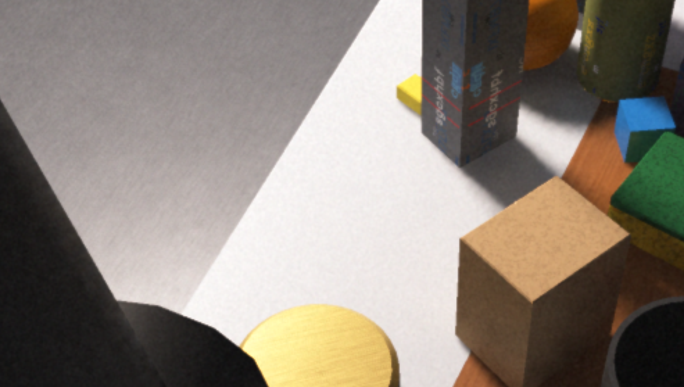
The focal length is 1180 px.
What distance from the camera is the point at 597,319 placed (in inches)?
24.08

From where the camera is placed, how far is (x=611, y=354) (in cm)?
53.6

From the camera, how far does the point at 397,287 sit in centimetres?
66.3

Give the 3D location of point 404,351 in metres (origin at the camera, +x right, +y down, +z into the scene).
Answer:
(0.034, 0.085, 0.634)

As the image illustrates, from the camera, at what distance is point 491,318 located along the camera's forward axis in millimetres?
592

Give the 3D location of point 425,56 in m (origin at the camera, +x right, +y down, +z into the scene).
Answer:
(0.049, -0.081, 0.693)

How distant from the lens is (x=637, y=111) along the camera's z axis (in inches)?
27.94

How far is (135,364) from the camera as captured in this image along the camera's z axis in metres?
0.40

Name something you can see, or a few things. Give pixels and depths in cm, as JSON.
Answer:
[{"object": "block", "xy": [641, 125], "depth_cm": 70.2}]

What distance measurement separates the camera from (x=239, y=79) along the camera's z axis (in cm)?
188.4

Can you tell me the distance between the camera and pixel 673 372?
59.8 centimetres
